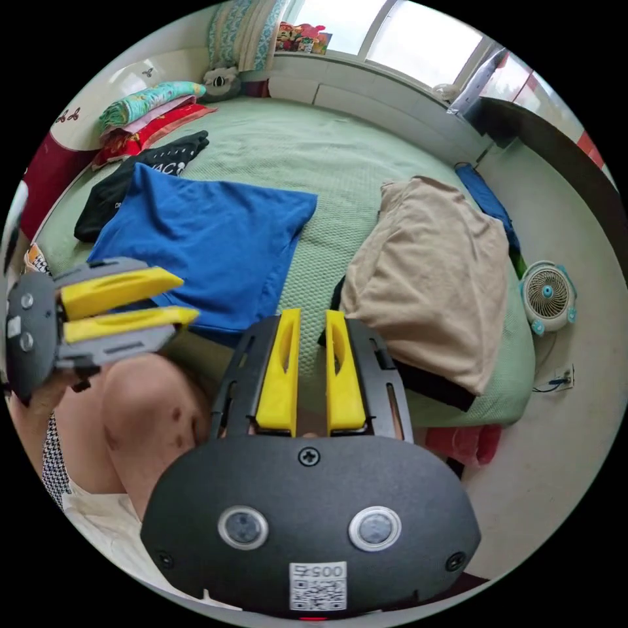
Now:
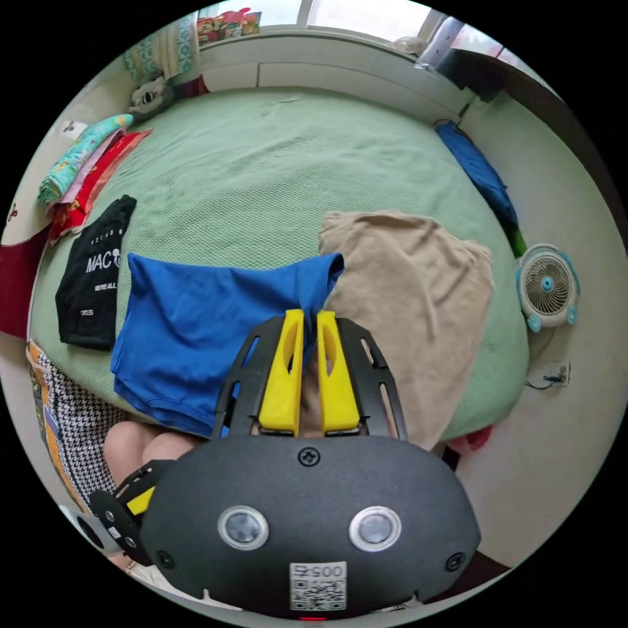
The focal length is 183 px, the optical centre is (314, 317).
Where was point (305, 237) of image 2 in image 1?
[361, 198]
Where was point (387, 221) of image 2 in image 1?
[434, 184]
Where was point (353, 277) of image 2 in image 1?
[415, 202]
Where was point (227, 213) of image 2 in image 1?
[296, 169]
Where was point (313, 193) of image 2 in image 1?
[366, 177]
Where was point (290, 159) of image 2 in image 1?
[347, 155]
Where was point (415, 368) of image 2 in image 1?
[468, 270]
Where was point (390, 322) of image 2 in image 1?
[446, 230]
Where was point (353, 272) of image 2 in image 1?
[415, 199]
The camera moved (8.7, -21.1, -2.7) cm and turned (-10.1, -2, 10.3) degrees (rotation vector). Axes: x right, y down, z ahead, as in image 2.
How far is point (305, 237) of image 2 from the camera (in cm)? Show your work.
In image 1: (361, 198)
Lens distortion: too large to triangulate
Estimated depth ≈ 35.2 cm
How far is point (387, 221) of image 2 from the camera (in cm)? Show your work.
In image 1: (434, 184)
Lens distortion: too large to triangulate
Estimated depth ≈ 22.2 cm
